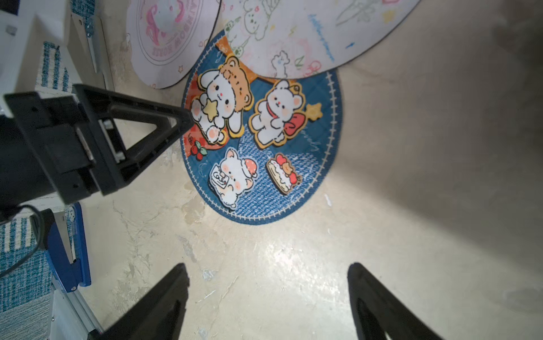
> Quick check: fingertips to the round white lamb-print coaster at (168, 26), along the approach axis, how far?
22.0cm.
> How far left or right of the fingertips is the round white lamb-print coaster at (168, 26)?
Left by 12.5cm.
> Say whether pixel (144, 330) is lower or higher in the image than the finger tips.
Lower.
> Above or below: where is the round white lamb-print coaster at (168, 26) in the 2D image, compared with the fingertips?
Above.
